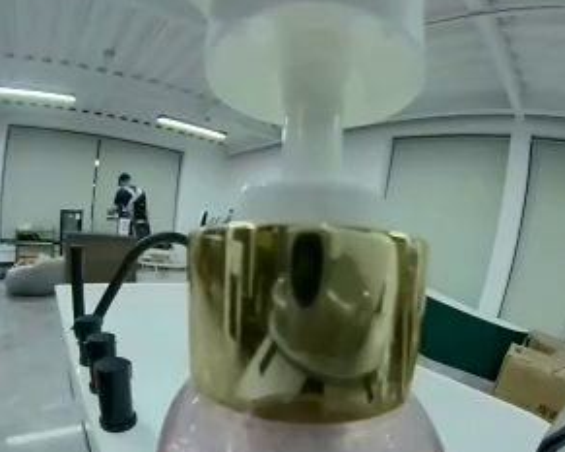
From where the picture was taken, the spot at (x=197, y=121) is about 5.04 meters away.
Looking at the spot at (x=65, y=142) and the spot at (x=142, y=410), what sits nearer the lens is the spot at (x=142, y=410).
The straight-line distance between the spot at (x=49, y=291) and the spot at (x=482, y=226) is 4.91 meters.
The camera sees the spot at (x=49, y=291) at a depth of 2.70 meters.
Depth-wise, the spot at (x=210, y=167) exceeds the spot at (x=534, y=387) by 4.93 meters.
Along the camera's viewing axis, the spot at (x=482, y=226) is 3.06 meters out.
